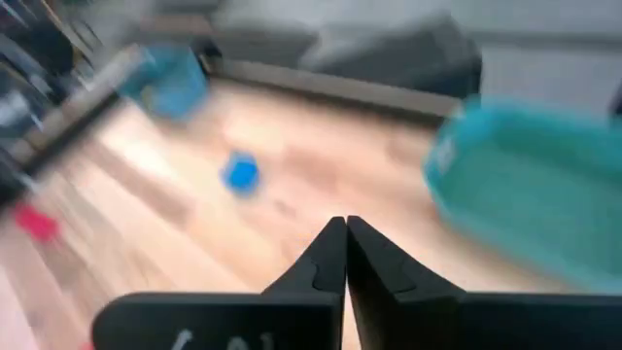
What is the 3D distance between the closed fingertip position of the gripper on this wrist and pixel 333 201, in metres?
0.213

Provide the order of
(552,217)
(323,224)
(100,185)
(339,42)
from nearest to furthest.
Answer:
(552,217) < (323,224) < (100,185) < (339,42)

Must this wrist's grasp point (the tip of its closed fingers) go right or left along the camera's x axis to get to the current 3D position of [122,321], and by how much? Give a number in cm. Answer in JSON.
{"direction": "left", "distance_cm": 3.2}

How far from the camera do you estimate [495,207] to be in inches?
10.26

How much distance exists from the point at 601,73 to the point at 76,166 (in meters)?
1.854

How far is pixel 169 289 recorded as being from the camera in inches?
12.71

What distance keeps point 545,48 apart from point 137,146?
71.45 inches

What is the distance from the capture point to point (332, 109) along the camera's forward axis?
15.90 inches

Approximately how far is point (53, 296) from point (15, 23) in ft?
10.903

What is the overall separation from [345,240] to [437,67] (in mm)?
822

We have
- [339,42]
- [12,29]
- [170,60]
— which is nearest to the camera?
[170,60]

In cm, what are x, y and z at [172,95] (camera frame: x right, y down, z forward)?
(-21.9, -12.5, 48.4)

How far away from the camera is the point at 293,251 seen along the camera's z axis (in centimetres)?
30.3

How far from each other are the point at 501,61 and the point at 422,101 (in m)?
1.523

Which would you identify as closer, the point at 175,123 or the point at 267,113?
the point at 267,113

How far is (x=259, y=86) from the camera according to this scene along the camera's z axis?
0.488 metres

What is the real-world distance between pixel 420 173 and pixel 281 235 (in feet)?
0.495

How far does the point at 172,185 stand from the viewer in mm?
420

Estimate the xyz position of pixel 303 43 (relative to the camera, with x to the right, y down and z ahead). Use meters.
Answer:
(-0.077, -0.959, 2.255)

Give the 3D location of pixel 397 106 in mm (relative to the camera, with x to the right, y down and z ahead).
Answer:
(92, -79, 353)

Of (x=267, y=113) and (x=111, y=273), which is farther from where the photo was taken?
(x=267, y=113)

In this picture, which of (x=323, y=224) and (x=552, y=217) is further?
(x=323, y=224)

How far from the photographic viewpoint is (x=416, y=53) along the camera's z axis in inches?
33.44

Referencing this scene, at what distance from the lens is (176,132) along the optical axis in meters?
0.492

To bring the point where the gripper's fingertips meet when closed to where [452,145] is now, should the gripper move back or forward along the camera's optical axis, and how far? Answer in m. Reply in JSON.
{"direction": "forward", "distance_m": 0.150}

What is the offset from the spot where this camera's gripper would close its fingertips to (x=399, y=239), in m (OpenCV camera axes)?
(0.064, 0.036, 0.167)

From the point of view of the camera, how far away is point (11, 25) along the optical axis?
8.287 feet
